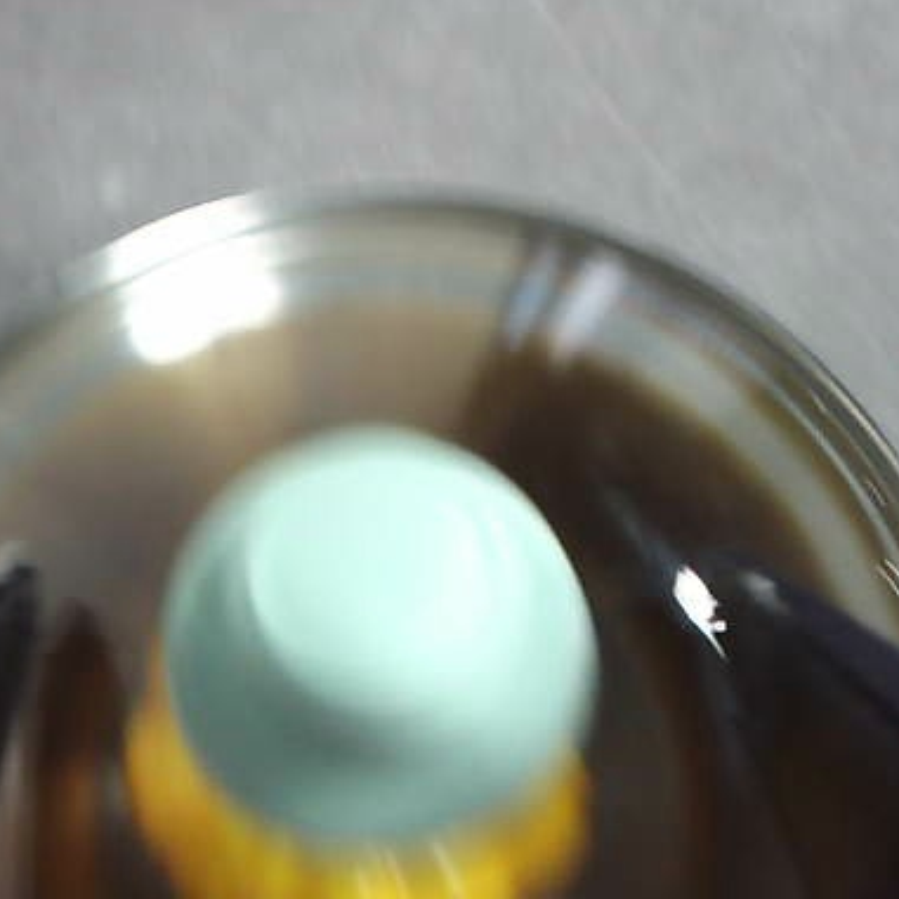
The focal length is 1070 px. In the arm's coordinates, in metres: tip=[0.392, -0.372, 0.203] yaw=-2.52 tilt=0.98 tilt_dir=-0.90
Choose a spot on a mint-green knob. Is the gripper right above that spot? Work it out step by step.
Mint-green knob: at (378, 628)
Spot straight below the gripper: (385, 591)
Gap right in the picture ≈ 0.000 m
Gap up in the picture ≈ -0.011 m
Picture right, in the arm's axes = (cos(yaw), sin(yaw)) = (cos(-2.52), sin(-2.52)) = (-0.813, -0.582)
Picture up, in the arm's axes = (-sin(yaw), cos(yaw)) = (0.582, -0.813)
Move = gap right × picture right + gap up × picture up = 0.000 × (-0.813, -0.582) + (-0.011) × (0.582, -0.813) = (-0.006, 0.009) m
New position = tip + move = (0.392, -0.372) + (-0.006, 0.009) = (0.386, -0.363) m
Length of the move = √((-0.006)² + 0.009²) = 0.011 m
Lined up (within 0.02 m)? 0.011 < 0.02, so yes
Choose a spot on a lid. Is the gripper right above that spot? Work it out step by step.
Lid: at (310, 331)
Spot straight below the gripper: (385, 591)
Gap right in the picture ≈ -0.015 m
Gap up in the picture ≈ 0.060 m
Picture right, in the arm's axes = (cos(yaw), sin(yaw)) = (cos(-2.52), sin(-2.52)) = (-0.813, -0.582)
Picture up, in the arm's axes = (-sin(yaw), cos(yaw)) = (0.582, -0.813)
Move = gap right × picture right + gap up × picture up = -0.015 × (-0.813, -0.582) + 0.060 × (0.582, -0.813) = (0.047, -0.040) m
New position = tip + move = (0.392, -0.372) + (0.047, -0.040) = (0.439, -0.412) m
Length of the move = √(0.047² + (-0.040)²) = 0.062 m
Lined up (within 0.02 m)? 0.062 ≥ 0.02, so no
